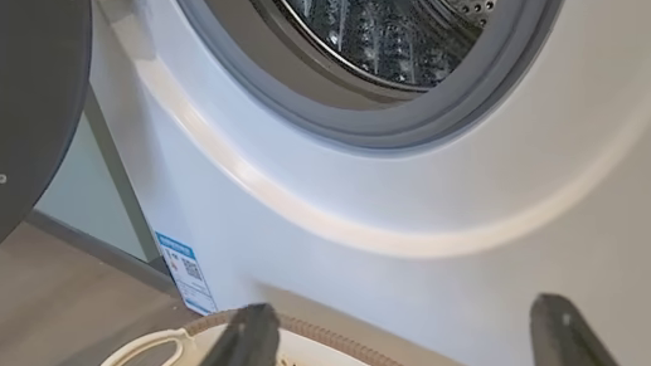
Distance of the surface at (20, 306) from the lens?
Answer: ~89.9 centimetres
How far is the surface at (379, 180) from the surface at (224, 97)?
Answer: ~15.4 centimetres
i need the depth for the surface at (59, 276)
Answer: ~94.9 centimetres
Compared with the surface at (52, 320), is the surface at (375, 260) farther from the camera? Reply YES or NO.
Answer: NO
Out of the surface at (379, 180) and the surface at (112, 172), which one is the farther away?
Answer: The surface at (112, 172)
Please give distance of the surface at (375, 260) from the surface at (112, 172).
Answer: ~36.0 centimetres
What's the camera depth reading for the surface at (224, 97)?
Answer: ~51.9 centimetres
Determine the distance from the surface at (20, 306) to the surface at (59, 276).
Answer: ~7.0 centimetres
